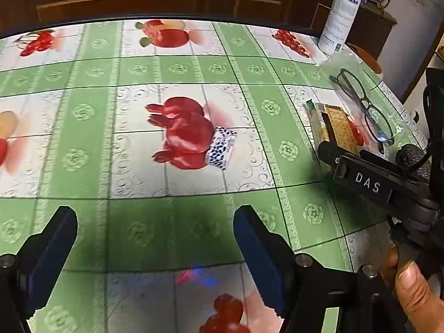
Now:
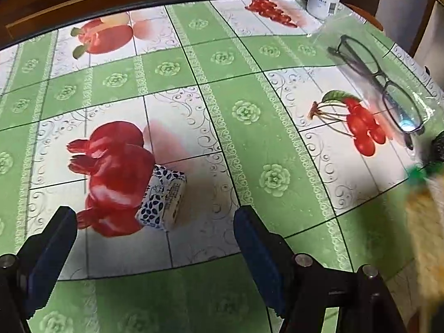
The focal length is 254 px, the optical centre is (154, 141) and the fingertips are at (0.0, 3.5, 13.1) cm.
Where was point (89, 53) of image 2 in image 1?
[154, 44]
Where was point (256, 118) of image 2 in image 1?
[277, 112]
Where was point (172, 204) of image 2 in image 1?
[229, 151]
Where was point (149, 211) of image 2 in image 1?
[217, 151]
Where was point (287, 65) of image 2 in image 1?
[299, 83]
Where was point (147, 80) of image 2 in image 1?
[203, 74]
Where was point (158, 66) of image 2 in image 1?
[210, 66]
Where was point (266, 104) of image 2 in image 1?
[284, 105]
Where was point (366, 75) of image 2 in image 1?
[355, 99]
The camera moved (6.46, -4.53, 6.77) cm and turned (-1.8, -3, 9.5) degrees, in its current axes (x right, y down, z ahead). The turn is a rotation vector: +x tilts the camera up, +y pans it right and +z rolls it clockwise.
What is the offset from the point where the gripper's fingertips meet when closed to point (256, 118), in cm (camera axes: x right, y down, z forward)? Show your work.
In image 1: (277, 112)
Lens distortion: too large to triangulate
Estimated depth ≈ 17.8 cm
Right of the camera ≈ 7.6 cm
Down from the camera ≈ -1.7 cm
From the fingertips = (right, down, depth) - fingertips = (7.6, -1.7, 17.8) - (0.0, 3.5, 13.1) = (7.6, -5.2, 4.7) cm
Between the fingers? no
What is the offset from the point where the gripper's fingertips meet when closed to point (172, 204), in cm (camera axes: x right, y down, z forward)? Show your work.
In image 1: (229, 151)
Lens distortion: small
Corrected for the turn = (229, 151) rotated by (1.8, 3, -9.5) degrees = (244, 129)
Disparity in y = 129 - 204 = -75 px
Pixels from centre = 129 - 141 = -12 px
Depth = (focal length · move down - pixels from centre · move ahead) / disparity = (254 · (-4.53) - (-12) · 6.77) / (-75) = (-1150.62 - (-81.24)) / (-75) = -1069.38 / (-75) = 14.3 cm
Right of the camera = (x - centre x) · depth / focal length = (172 - 154) · 14.3 / 254 = 1.0 cm
Down from the camera = (y - centre y) · depth / focal length = (204 - 141) · 14.3 / 254 = 3.5 cm
From the fingertips = (right, down, depth) - fingertips = (1.0, 3.5, 14.3) - (0.0, 3.5, 13.1) = (1.0, 0.0, 1.2) cm
Between the fingers? maybe
